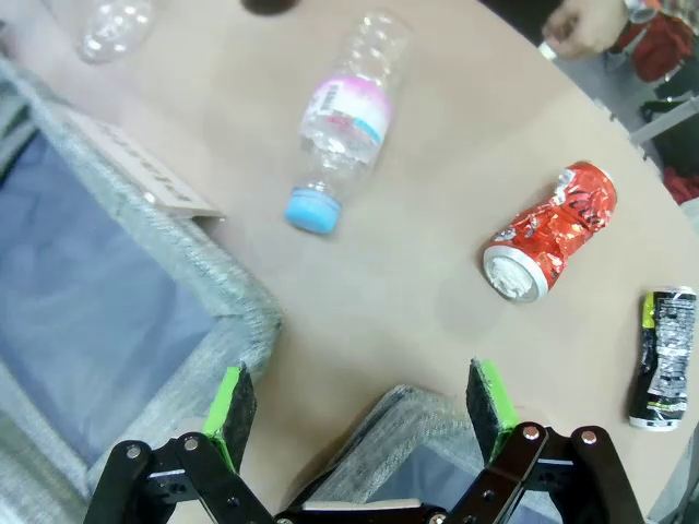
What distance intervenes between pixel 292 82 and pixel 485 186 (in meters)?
0.173

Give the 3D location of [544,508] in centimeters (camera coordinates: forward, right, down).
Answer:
(26.3, 16.4, 20.0)

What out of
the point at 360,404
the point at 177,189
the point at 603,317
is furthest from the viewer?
the point at 603,317

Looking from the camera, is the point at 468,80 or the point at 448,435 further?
the point at 468,80

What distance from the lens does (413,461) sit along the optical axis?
10.07 inches

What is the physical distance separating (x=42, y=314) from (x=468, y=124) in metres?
0.370

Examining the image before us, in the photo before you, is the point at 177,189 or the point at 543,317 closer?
the point at 177,189

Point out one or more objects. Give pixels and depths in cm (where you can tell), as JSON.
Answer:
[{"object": "tan desk", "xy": [416, 262], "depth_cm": 28.2}, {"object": "clear plastic bottle", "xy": [344, 109]}, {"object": "crushed red drink can", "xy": [552, 231], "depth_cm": 25.7}]

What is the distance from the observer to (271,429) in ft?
0.840

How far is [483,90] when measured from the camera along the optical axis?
308 millimetres

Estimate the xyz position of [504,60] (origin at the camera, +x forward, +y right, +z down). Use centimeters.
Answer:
(31.6, 14.4, -19.7)

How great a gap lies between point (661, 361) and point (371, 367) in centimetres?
26.3

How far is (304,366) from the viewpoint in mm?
264

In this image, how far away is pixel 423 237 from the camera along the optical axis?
28.5 centimetres

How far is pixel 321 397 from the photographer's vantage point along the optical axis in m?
0.263

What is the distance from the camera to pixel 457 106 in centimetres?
30.2

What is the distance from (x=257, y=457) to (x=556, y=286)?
26.7cm

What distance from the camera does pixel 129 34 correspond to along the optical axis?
272 millimetres
